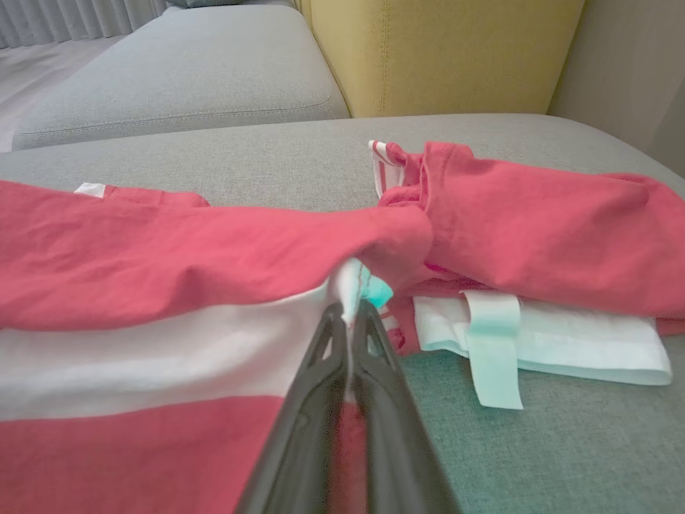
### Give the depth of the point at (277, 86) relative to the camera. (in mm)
607 mm.

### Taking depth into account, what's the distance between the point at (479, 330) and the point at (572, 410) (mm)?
56 mm.

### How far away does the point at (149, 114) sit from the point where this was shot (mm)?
557 mm.

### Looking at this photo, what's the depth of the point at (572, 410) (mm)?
152 mm.

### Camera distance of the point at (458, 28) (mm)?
481 mm.

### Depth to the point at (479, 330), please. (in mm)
159 mm.

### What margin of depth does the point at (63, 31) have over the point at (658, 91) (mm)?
2595 mm.

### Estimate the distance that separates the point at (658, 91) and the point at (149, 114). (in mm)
696 mm.

